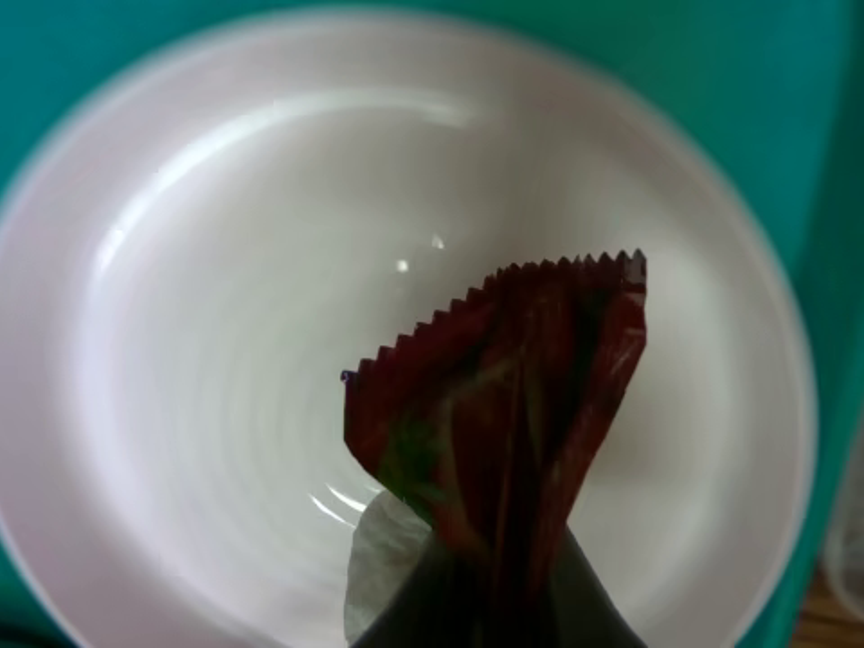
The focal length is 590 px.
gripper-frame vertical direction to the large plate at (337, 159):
up
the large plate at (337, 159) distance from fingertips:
8 cm
